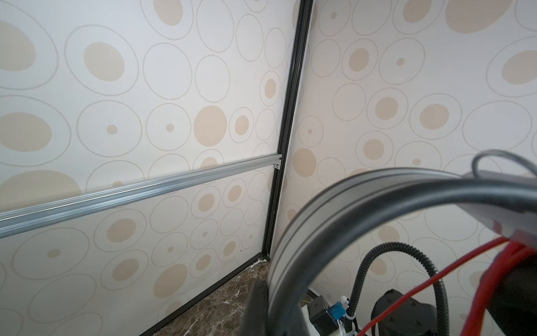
[INFO] measured depth of the spot at (184, 84) (cm): 49.0
[INFO] closer to camera (the spot at (121, 56) vs the spot at (45, 4)): spot at (45, 4)
[INFO] farther one between the spot at (399, 28) and the spot at (221, 256): spot at (221, 256)
[INFO] range to the spot at (252, 275) (cm): 82.7
[INFO] the spot at (246, 164) distance from lens (cm): 69.6
[INFO] est. distance the spot at (184, 84) to the spot at (399, 28) (cm): 55.3
[INFO] the spot at (121, 56) ↔ the spot at (221, 256) distance (cm): 64.4
